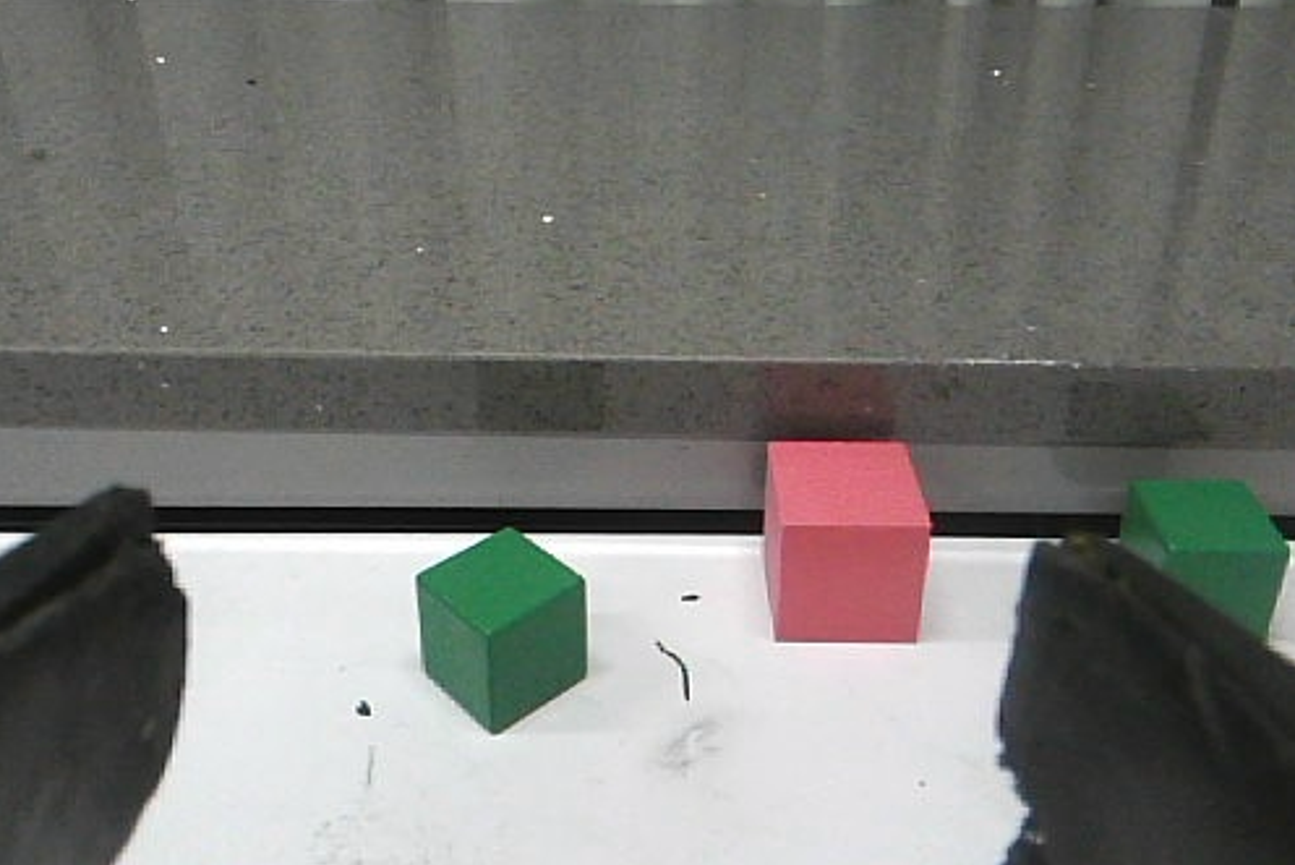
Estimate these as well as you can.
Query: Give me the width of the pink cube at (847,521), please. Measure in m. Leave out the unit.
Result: 0.064
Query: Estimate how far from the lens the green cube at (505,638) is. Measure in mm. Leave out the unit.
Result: 472
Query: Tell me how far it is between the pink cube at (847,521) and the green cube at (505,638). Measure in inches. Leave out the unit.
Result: 5.6
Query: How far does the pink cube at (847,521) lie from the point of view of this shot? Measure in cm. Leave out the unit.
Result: 50.8
